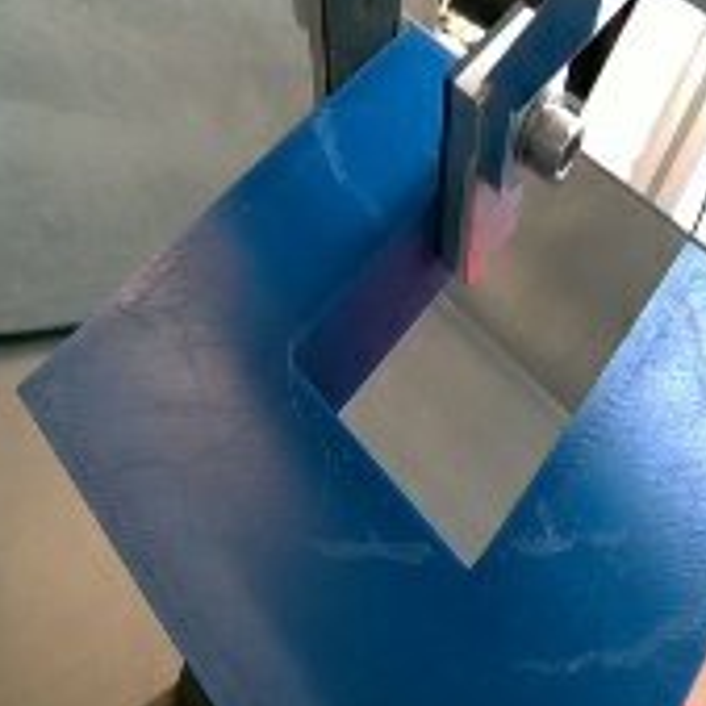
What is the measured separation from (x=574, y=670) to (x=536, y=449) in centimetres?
36.0

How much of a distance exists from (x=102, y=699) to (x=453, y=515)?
20.7 centimetres

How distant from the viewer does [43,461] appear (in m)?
0.255

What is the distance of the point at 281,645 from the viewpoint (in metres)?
0.135

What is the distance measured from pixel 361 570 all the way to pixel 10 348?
0.215 meters

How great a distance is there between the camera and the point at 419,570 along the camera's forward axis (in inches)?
5.47

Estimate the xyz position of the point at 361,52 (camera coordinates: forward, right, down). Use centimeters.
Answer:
(20.7, 0.3, -7.3)

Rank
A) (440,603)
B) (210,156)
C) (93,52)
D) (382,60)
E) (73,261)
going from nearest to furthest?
1. (440,603)
2. (382,60)
3. (73,261)
4. (93,52)
5. (210,156)

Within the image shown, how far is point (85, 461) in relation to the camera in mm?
154

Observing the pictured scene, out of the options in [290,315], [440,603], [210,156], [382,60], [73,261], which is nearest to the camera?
[440,603]

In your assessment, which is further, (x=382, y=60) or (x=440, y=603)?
(x=382, y=60)

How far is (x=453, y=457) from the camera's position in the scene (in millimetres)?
409

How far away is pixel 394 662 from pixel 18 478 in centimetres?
17.3

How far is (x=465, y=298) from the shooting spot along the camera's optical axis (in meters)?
0.596

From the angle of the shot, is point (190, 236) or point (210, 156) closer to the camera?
point (190, 236)

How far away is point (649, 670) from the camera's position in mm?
128

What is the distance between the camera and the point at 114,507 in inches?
5.86

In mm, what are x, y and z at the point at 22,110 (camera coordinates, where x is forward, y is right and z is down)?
(303, -153, -85)

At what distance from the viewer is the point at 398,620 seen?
0.135 metres

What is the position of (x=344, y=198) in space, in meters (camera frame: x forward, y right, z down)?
(0.181, -0.002, -0.032)

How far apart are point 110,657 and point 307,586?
0.353ft

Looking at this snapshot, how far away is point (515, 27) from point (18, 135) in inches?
9.45
